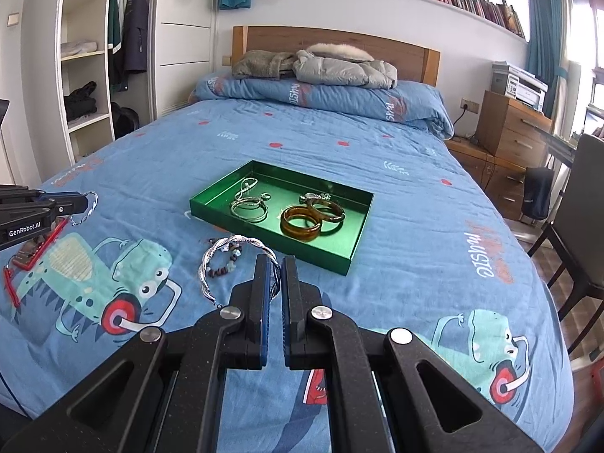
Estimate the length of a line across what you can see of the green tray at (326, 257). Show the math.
Actual size ~ 30.4 cm
Opposite edges: (214, 183), (360, 235)
Apparent size = sqrt((360 - 214)**2 + (235 - 183)**2) = 155 px
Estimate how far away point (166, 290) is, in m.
0.32
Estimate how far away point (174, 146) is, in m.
0.78
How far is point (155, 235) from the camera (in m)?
0.41
